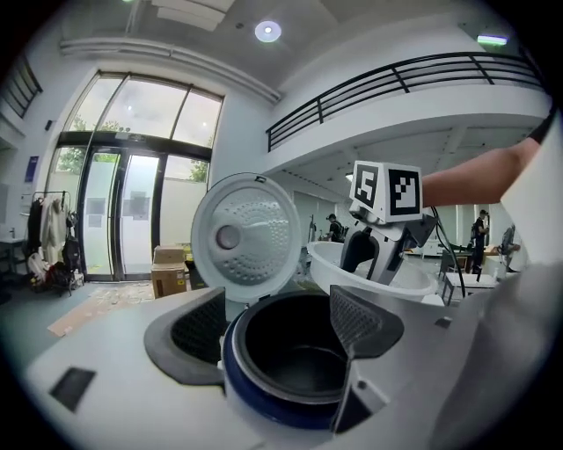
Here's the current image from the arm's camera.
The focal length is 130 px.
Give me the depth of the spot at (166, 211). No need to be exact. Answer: roughly 2.30 metres
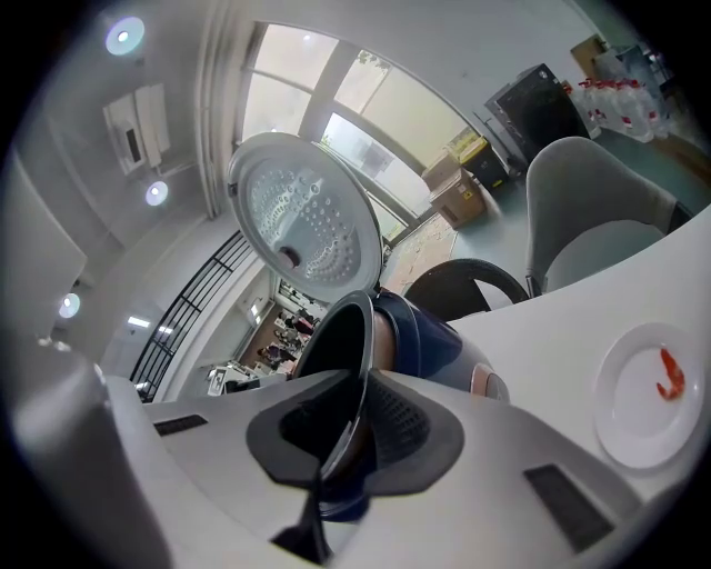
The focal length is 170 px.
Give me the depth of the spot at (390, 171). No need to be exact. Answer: roughly 2.62 metres
